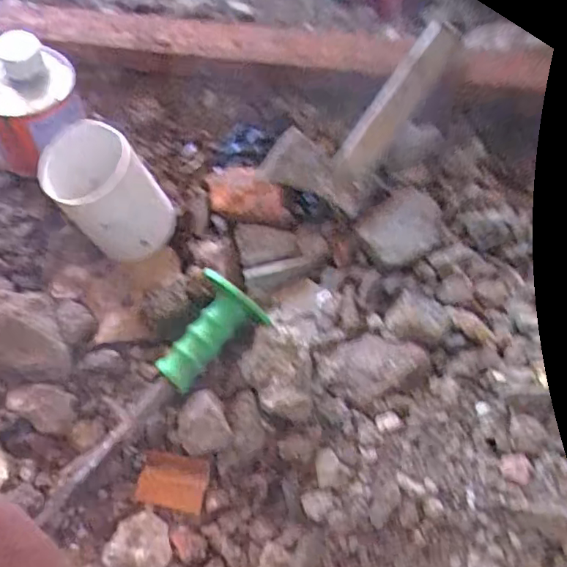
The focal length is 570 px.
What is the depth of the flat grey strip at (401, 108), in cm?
58.6
